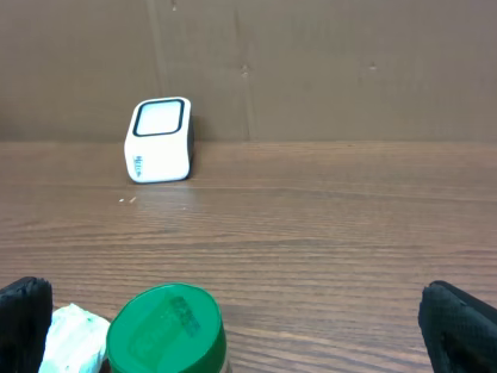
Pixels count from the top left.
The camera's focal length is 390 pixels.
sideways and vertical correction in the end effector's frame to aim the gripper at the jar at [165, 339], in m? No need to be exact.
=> left: 0.04 m, down: 0.11 m
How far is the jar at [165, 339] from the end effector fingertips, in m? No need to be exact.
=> ~0.14 m
